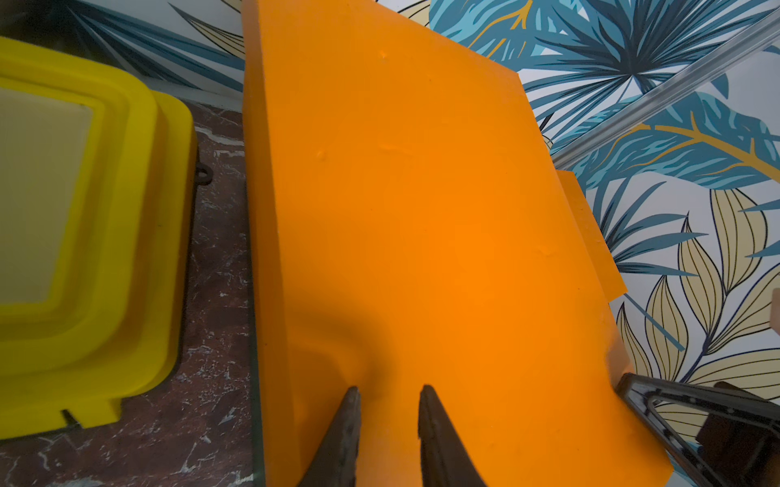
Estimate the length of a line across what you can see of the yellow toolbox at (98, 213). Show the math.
Actual size ≈ 17.4 cm
Edge pixels: (98, 63), (98, 424)
Size in pixels = 424 - 63 = 361 px
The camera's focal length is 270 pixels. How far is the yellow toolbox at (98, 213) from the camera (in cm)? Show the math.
Distance = focal length × actual size / size in pixels = 270 × 17.4 / 361 = 13.0 cm
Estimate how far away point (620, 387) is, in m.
0.187
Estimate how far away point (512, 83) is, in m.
0.267
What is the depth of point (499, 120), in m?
0.231
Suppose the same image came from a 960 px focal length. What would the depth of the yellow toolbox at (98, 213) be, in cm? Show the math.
Distance = focal length × actual size / size in pixels = 960 × 17.4 / 361 = 46.3 cm
